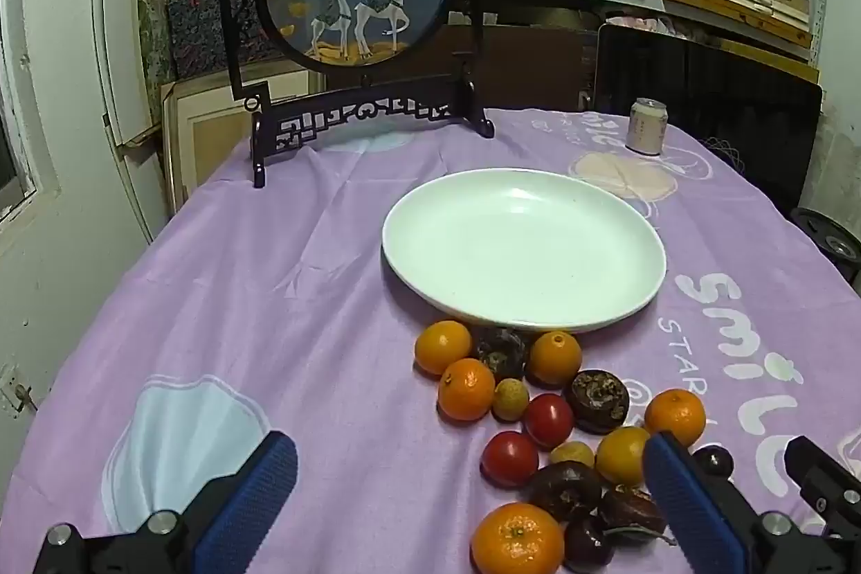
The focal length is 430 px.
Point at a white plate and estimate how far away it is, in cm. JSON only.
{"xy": [527, 248], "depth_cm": 40.2}
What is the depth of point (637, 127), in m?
0.627
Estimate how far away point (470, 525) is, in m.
0.210
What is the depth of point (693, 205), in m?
0.500
